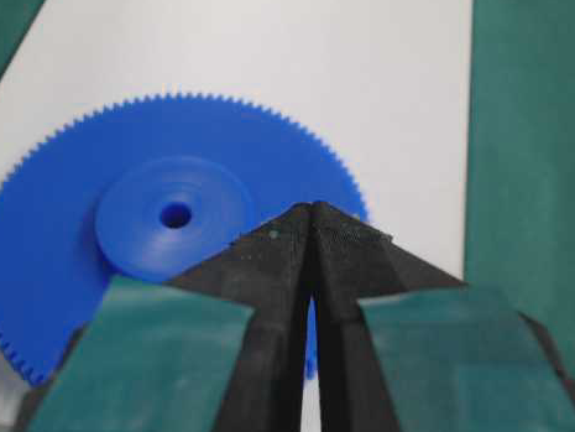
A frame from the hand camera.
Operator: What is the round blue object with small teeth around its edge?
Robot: A gear
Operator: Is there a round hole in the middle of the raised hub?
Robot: Yes
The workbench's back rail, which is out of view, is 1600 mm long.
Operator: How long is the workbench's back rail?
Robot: 1600 mm
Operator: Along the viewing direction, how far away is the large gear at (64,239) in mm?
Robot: 300 millimetres
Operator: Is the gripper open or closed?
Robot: Closed
